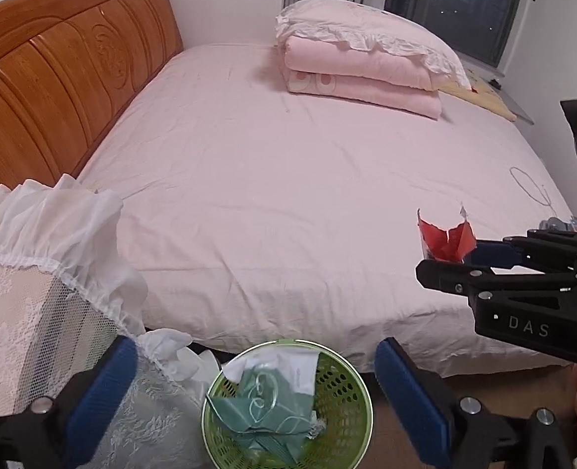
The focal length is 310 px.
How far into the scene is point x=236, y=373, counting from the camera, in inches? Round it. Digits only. 18
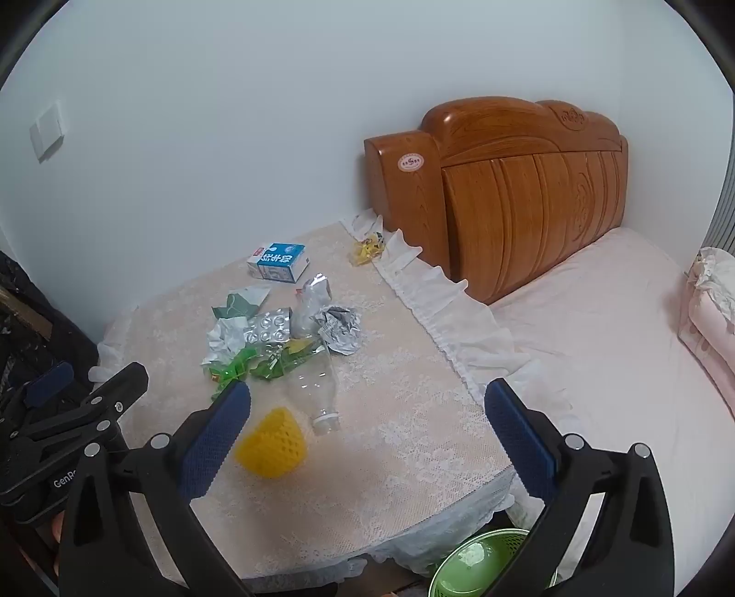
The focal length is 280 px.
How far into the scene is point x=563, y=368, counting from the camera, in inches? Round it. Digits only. 24
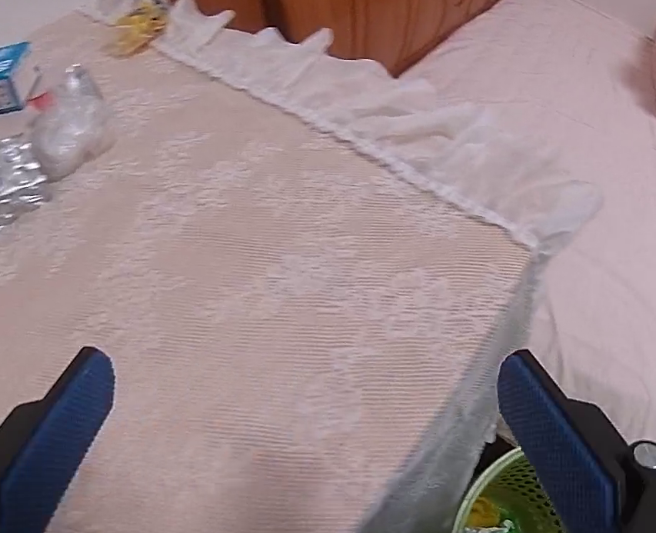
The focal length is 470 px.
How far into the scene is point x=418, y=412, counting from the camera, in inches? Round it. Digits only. 9
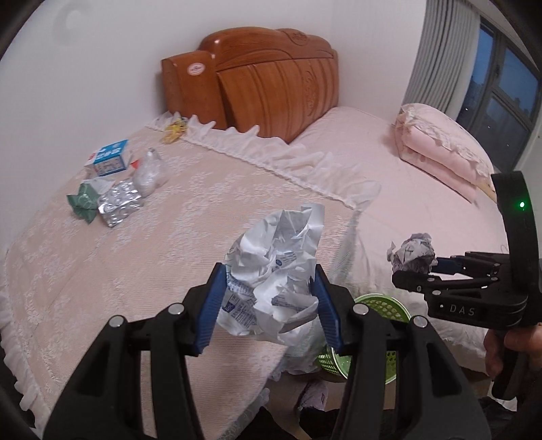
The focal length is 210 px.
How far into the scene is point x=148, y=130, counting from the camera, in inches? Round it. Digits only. 19
